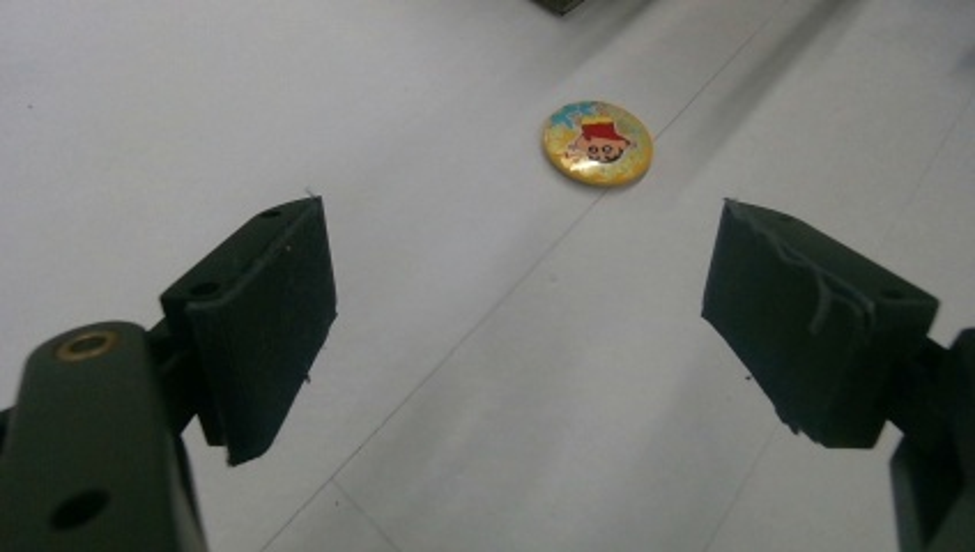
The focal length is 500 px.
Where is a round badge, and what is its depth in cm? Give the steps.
Pixel: (596, 141)
Edge pixels: (543, 143), (651, 143)
Size in pixels = 651 − 543 = 108 px
Actual size ≈ 4.4 cm
Distance = focal length × actual size ÷ size in pixels = 500 × 4.4 ÷ 108 = 20.4 cm
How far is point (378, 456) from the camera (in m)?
0.148
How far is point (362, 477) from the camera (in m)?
0.145
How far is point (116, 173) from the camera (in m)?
0.190
